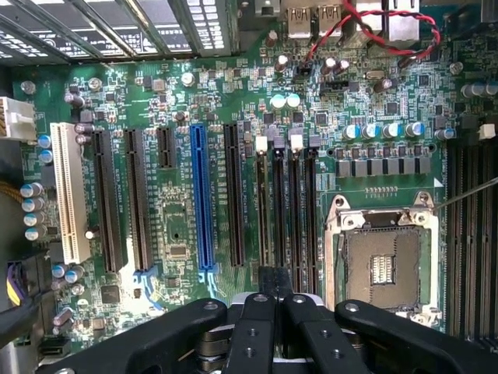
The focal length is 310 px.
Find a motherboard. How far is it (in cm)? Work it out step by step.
Location: (189, 174)
Endpoints: (31, 195), (446, 172)
Apparent size = √((446 − 31)² + (195 − 172)²) = 416 px
Physical size ≈ 26.9 cm
Depth = focal length × physical size / apparent size = 310 × 26.9 / 416 = 20.0 cm
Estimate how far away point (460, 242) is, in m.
0.20
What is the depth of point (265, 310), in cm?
10.3
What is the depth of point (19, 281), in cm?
17.0
